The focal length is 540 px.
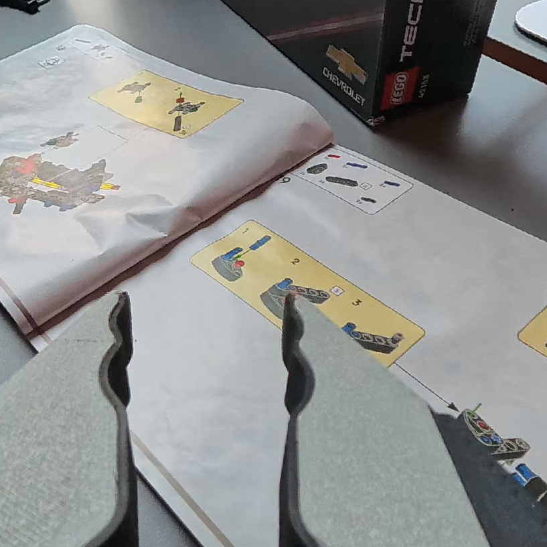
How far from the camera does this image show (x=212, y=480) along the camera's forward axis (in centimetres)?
17.1

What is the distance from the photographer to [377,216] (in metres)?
0.266

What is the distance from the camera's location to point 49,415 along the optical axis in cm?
8.5

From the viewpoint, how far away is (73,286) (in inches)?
8.88

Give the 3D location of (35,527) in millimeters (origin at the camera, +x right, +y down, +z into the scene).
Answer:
(-32, 34, 65)

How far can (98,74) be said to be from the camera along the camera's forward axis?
0.385 meters

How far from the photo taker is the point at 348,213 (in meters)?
0.268

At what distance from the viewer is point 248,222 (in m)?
0.264

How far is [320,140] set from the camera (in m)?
0.304

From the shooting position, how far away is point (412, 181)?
11.24 inches
